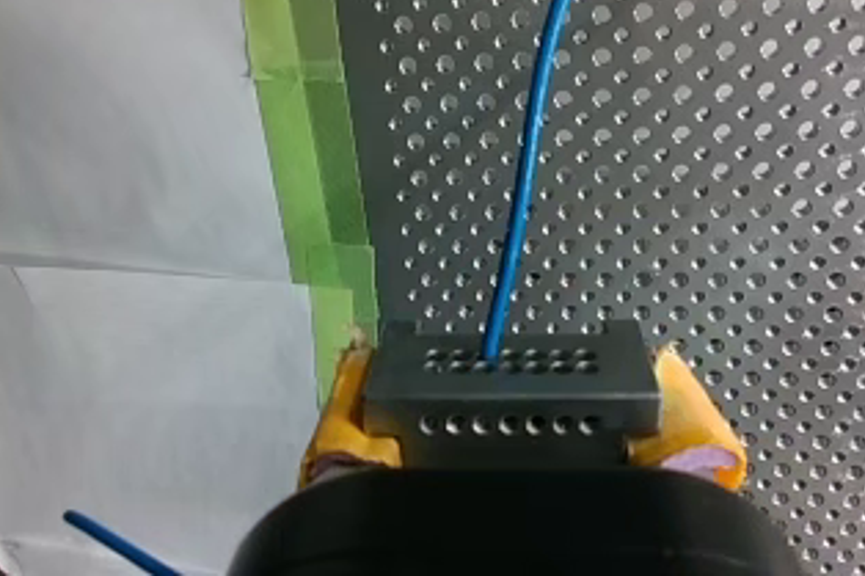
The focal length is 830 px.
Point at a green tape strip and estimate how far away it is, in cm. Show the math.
Location: (331, 271)
Opposite edges: (272, 155), (354, 143)
Size in the image = sqrt((354 - 272)^2 + (155 - 143)^2) = 83 px
Real size: about 4.7 cm
Depth = focal length * real size / size in the image = 830 * 4.7 / 83 = 47.0 cm
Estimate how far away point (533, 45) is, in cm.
41.6
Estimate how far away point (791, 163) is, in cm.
41.9
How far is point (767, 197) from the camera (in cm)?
42.7
